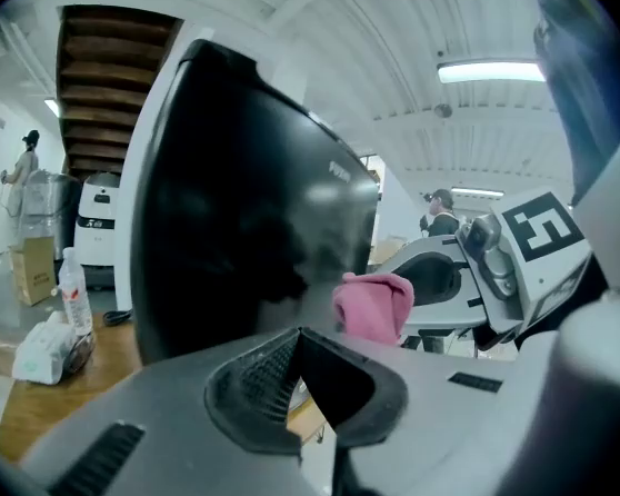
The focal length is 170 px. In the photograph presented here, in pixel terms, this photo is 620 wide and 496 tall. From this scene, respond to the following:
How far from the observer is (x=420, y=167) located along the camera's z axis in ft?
10.726

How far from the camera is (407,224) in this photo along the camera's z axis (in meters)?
5.204

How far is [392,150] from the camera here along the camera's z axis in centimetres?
282.3

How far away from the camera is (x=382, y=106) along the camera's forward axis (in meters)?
1.817

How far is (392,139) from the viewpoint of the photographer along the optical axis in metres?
2.549

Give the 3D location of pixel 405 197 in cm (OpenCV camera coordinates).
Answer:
(324.6, -170.4, 523.1)

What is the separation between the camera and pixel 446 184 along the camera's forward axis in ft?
11.040

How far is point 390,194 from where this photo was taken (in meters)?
5.536

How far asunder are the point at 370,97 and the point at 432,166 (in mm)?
2335

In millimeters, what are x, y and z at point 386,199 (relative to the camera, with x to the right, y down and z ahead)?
(2737, -1719, 5665)

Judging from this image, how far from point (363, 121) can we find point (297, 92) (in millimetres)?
1321

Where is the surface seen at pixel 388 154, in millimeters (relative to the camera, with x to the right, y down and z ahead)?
(1488, -1748, 2776)

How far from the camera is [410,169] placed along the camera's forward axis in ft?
11.575

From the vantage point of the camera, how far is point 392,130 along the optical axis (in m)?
2.098
